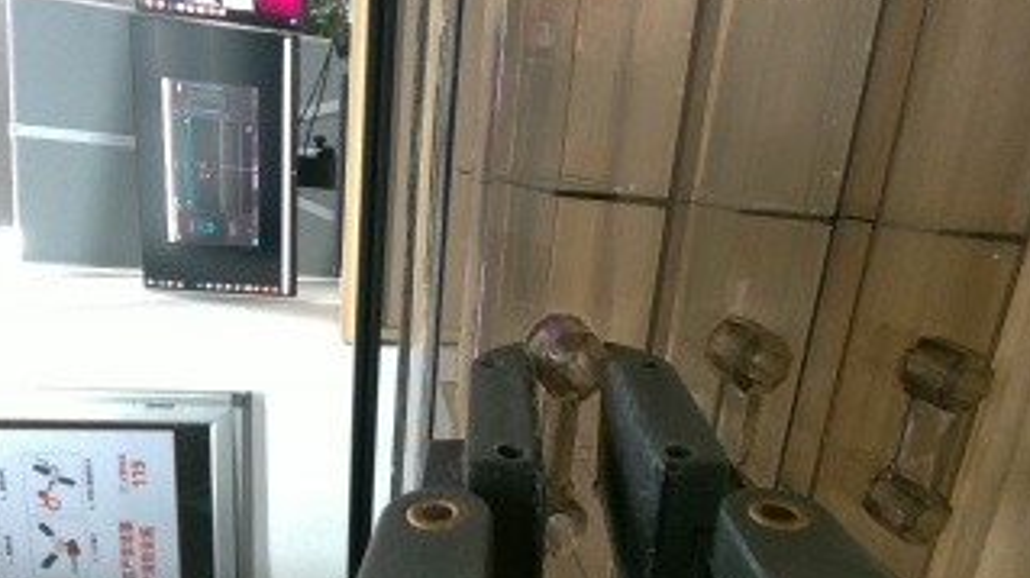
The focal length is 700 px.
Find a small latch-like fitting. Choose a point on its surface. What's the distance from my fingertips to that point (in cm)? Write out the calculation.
Where the fingertips would meet: at (554, 411), depth: about 11.4 cm
Small latch-like fitting: at (944, 369), depth: about 11.7 cm
Forward = object depth - fingertip depth = 11.7 - 11.4 = 0.3 cm
Right of the fingertips: about 6.6 cm
Down from the fingertips: about -0.7 cm
Straight-line distance = sqrt(forward^2 + right^2 + down^2) = sqrt(0.3^2 + 6.6^2 + (-0.7)^2) = 6.6 cm
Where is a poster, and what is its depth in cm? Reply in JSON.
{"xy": [8, 537], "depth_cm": 142.2}
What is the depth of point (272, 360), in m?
1.40
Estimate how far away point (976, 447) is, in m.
0.13
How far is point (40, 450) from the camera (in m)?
1.38
